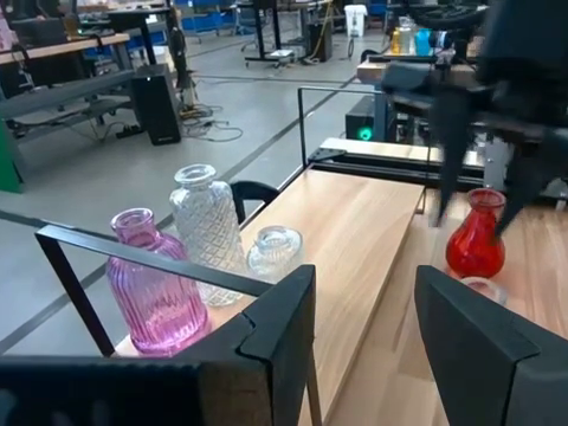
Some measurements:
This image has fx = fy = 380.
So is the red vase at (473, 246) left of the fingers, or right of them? Right.
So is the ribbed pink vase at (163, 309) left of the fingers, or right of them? Left.
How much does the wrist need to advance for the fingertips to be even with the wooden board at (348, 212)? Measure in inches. About 15.6 inches.
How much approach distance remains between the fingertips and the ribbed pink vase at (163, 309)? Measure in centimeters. About 16.2 centimeters.
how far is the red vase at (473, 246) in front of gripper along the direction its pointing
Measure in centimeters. About 31.1 centimeters.
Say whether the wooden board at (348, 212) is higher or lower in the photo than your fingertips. Higher.
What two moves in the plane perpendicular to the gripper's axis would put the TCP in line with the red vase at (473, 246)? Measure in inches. Right: 5.9 inches, down: 5.1 inches.
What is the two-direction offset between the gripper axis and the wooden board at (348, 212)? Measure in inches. Right: 0.2 inches, down: 4.6 inches.
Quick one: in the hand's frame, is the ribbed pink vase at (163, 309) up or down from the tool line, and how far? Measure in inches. Down: 4.6 inches.
